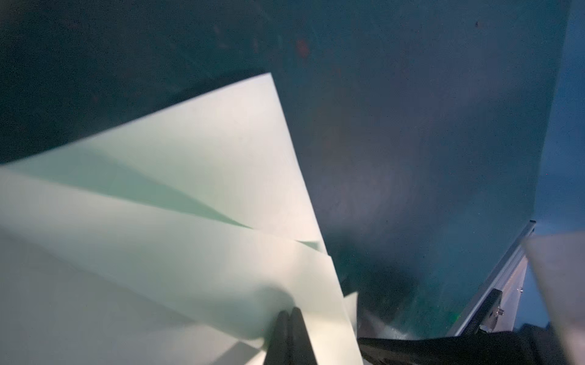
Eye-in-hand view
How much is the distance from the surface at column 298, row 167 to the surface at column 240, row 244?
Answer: ~1.4 inches.
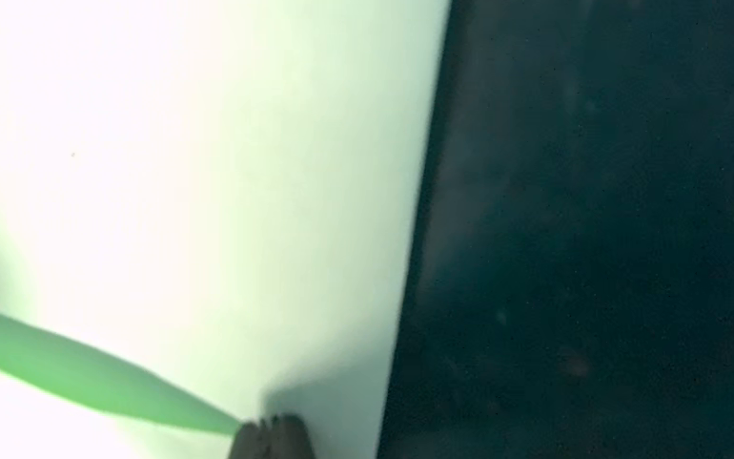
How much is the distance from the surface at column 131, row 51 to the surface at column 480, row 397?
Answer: ~2.4 inches.
